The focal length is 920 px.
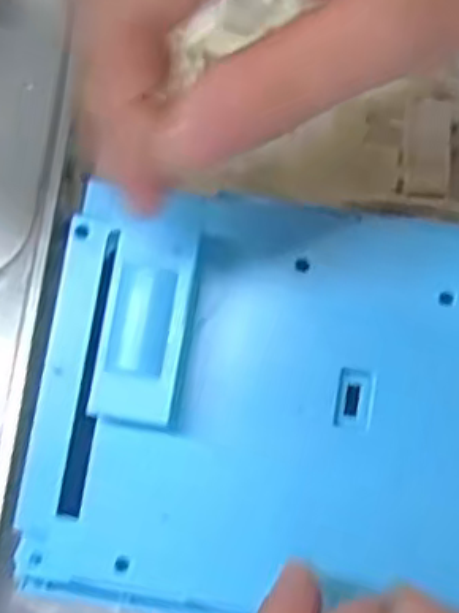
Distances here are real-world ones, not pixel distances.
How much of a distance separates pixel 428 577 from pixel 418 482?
0.027 m

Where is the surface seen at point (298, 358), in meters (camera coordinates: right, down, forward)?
(0.021, 0.016, 0.278)

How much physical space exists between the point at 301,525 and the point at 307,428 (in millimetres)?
28

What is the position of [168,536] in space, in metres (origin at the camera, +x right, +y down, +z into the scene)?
(-0.018, 0.068, 0.270)

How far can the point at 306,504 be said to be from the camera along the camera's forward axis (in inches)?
10.58

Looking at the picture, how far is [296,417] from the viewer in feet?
0.900

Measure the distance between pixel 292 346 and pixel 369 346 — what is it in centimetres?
2.3

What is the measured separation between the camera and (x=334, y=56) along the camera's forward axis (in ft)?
0.659

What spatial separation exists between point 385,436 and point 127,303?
86 mm

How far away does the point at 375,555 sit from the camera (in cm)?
26.4

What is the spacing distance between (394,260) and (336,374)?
0.128 feet

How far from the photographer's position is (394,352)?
276 mm

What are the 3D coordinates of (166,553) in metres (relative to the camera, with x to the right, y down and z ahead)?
(-0.018, 0.073, 0.269)

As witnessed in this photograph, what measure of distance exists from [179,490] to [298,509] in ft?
0.116

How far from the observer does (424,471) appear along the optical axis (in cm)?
27.0

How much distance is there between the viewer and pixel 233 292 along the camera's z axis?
11.10 inches

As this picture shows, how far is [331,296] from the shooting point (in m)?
0.279

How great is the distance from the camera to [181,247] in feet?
0.880
